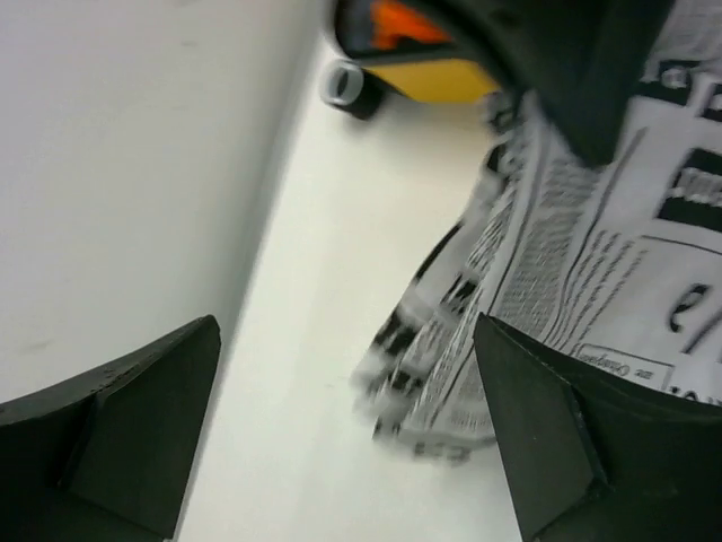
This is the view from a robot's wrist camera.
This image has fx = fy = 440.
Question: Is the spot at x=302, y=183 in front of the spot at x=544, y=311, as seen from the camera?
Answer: No.

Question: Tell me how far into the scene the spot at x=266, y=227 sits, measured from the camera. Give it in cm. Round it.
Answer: 63 cm.

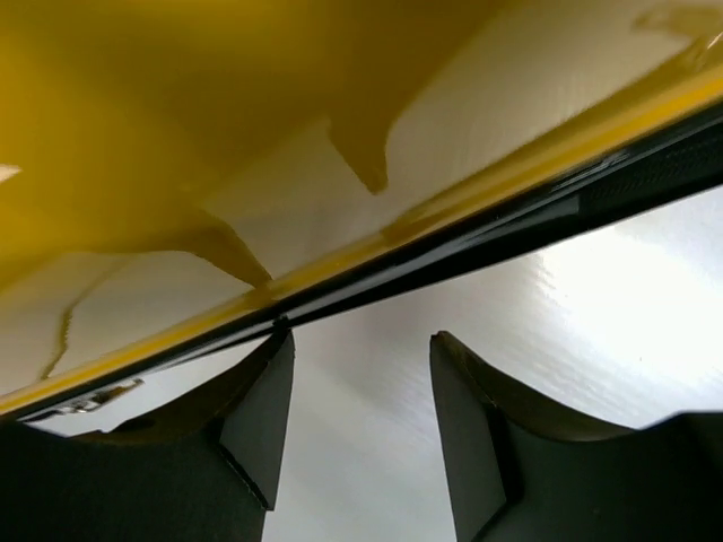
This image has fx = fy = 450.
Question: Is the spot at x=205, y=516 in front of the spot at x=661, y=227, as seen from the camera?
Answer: Yes.

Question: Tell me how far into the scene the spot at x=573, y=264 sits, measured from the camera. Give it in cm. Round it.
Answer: 23 cm.

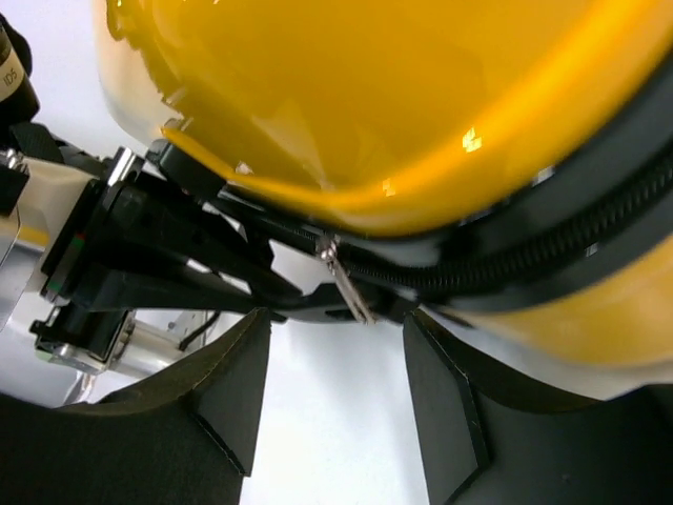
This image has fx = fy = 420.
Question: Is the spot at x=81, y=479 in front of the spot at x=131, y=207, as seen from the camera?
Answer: Yes.

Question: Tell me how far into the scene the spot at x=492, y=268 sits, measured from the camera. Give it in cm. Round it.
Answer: 10 cm.

